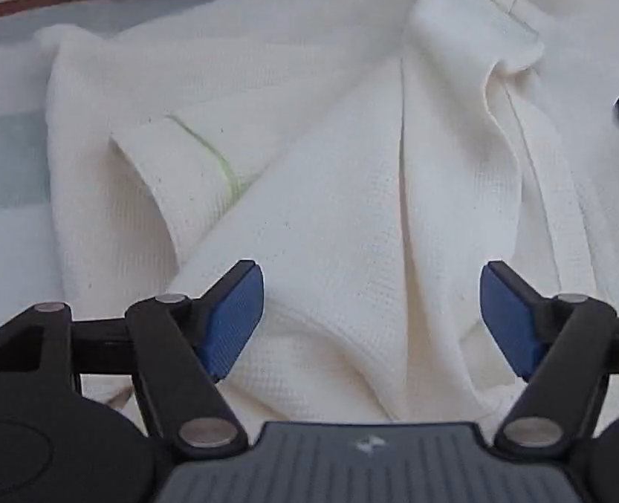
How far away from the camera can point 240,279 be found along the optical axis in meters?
0.129

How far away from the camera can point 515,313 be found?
11.6cm

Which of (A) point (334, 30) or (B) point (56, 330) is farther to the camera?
(A) point (334, 30)

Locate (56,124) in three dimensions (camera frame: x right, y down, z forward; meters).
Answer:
(-0.119, -0.054, 0.237)

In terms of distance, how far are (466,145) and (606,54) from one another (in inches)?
8.43

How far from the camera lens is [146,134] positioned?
23.4cm

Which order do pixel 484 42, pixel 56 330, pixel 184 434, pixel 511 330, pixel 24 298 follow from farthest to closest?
pixel 484 42 > pixel 24 298 > pixel 511 330 > pixel 56 330 > pixel 184 434

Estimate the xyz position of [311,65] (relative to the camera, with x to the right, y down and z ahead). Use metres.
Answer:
(0.000, -0.104, 0.302)

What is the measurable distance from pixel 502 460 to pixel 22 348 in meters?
0.079

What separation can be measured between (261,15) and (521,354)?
10.62 inches

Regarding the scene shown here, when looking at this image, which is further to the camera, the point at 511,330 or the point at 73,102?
the point at 73,102

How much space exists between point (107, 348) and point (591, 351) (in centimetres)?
8.2

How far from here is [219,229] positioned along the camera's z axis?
0.201 meters

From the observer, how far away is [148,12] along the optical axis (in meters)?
0.326

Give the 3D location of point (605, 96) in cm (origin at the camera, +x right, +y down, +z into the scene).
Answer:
(19.4, -9.6, 31.8)

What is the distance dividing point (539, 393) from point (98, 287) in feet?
0.572

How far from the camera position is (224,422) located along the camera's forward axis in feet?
0.229

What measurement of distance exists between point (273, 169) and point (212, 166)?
27 mm

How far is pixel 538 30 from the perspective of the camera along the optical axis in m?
0.352

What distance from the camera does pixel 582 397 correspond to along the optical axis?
2.74 inches

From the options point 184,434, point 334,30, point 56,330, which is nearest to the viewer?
point 184,434

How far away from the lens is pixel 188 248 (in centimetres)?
20.0

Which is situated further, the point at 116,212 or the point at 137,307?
the point at 116,212
